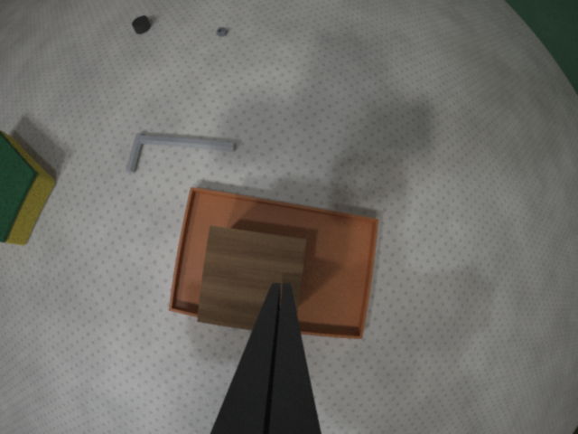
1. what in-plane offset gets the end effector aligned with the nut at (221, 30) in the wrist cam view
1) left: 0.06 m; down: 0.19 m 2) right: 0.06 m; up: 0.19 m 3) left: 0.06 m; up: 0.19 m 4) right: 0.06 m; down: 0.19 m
3)
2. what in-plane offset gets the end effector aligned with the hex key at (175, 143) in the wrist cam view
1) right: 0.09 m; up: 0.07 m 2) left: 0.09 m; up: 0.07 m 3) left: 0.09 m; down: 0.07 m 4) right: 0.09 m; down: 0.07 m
2)
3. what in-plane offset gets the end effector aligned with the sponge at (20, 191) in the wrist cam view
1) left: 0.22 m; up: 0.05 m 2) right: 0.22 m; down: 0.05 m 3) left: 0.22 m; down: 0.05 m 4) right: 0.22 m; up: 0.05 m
1)
